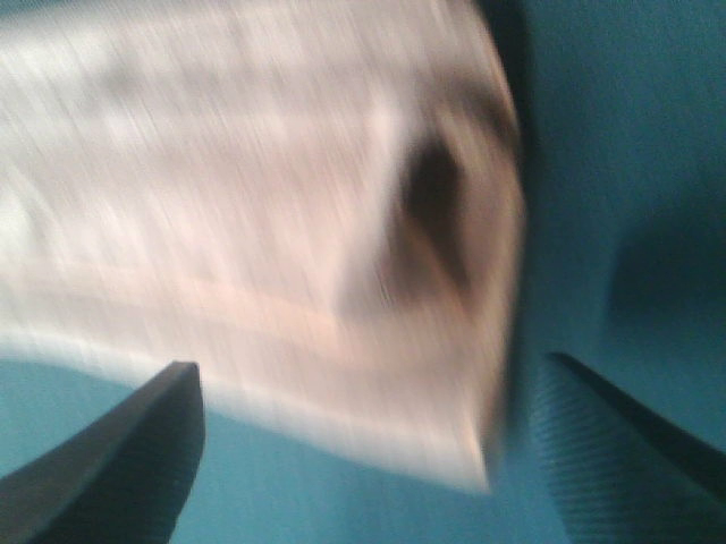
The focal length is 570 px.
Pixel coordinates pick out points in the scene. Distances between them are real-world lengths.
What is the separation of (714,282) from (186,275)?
0.167 meters

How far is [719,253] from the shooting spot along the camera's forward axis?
0.441ft

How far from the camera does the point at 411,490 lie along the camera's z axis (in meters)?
0.195

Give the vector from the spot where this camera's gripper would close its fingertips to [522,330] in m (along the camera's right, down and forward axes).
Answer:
(0.045, -0.009, 0.041)

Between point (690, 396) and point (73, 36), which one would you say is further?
point (73, 36)

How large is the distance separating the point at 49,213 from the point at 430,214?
0.166m

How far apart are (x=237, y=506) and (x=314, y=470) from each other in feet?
0.159

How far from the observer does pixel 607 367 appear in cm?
15.4

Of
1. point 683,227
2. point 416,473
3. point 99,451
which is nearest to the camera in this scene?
point 99,451

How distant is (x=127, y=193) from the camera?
0.700 feet

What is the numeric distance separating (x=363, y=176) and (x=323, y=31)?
4.2 centimetres

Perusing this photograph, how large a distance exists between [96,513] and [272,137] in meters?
0.125

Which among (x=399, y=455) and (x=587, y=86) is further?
(x=399, y=455)

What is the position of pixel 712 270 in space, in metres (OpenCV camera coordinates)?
(0.083, 0.004, 0.136)

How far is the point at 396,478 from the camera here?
0.196 meters

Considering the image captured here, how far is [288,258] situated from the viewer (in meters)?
0.189

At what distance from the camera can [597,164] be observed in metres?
0.140

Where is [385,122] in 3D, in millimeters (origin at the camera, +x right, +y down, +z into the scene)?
(6, -37, 161)

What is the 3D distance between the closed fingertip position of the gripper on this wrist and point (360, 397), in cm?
7.5

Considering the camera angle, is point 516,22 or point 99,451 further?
point 516,22

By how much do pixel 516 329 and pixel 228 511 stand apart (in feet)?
0.506

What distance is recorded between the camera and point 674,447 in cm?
8.1

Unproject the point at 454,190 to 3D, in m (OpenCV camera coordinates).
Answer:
(0.025, -0.017, 0.158)

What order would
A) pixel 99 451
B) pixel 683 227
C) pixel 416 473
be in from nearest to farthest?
pixel 99 451
pixel 683 227
pixel 416 473

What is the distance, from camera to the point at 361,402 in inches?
7.60

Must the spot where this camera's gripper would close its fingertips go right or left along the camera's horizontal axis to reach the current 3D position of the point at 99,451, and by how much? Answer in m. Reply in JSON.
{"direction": "left", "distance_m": 0.038}

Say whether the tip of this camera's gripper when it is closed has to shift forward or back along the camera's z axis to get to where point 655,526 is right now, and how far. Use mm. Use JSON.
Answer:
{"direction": "back", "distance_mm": 44}
